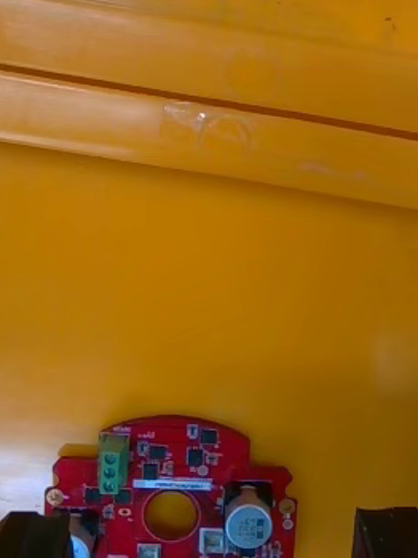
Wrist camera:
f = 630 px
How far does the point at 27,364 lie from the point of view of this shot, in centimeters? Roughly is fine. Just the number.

22

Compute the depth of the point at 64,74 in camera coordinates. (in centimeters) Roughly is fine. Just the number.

13

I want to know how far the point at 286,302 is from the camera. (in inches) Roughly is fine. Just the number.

8

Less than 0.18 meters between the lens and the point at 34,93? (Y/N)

Y

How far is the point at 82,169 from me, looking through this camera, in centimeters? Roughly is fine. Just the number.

20

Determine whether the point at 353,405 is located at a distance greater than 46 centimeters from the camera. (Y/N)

N

